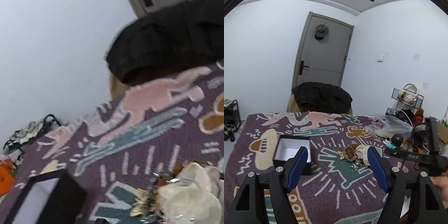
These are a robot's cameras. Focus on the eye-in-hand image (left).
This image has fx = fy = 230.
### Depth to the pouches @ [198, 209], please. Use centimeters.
From the viewpoint of this photo, the pouches @ [198, 209] is 18.6 cm away.

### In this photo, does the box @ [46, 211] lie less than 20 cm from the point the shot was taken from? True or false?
false

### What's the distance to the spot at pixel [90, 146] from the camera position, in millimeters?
The spot at pixel [90, 146] lies at roughly 505 mm from the camera.

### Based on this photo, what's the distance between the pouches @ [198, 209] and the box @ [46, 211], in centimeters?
The estimated distance from the box @ [46, 211] to the pouches @ [198, 209] is 20.6 cm.

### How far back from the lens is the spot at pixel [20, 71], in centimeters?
In camera coordinates, the spot at pixel [20, 71] has a depth of 198.0 cm.

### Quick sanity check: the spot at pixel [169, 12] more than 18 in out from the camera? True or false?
true

